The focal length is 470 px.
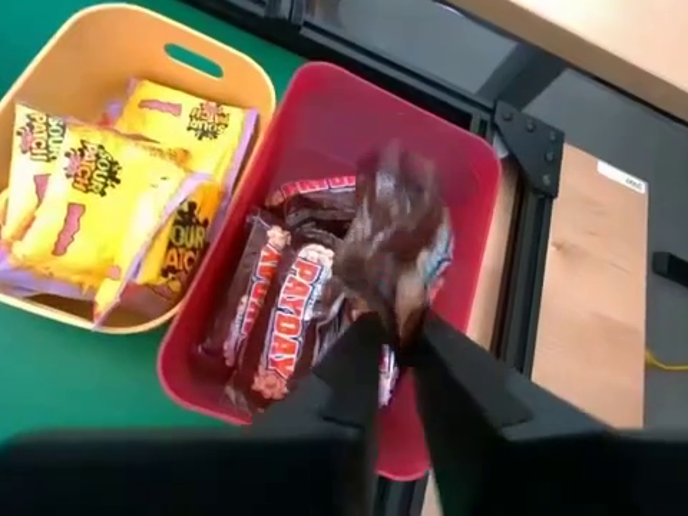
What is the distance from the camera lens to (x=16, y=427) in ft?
0.72

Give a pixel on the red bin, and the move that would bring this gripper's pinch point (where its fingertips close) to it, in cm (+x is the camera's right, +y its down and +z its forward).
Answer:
[463,158], offset (5.9, -7.8, 16.9)

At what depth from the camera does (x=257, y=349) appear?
0.22 meters

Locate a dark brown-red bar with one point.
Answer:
[399, 230]

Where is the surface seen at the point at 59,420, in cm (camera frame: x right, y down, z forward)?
(-13.6, 7.8, 22.4)

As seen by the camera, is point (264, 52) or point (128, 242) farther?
point (264, 52)

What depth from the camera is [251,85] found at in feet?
0.83

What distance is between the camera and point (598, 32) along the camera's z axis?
16.44 inches

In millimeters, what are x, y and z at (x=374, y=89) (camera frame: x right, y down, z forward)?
(17, -93, 255)

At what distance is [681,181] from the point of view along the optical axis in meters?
1.84

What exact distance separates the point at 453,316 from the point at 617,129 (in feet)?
5.92

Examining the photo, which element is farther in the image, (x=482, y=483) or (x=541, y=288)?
(x=541, y=288)

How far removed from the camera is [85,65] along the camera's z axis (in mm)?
240

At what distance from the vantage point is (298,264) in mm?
228

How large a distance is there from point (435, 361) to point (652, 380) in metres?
1.79

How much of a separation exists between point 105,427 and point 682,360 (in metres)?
1.91

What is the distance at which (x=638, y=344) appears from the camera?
0.35 meters

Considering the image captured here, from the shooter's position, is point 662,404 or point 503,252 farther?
point 662,404

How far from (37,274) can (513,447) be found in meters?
0.21
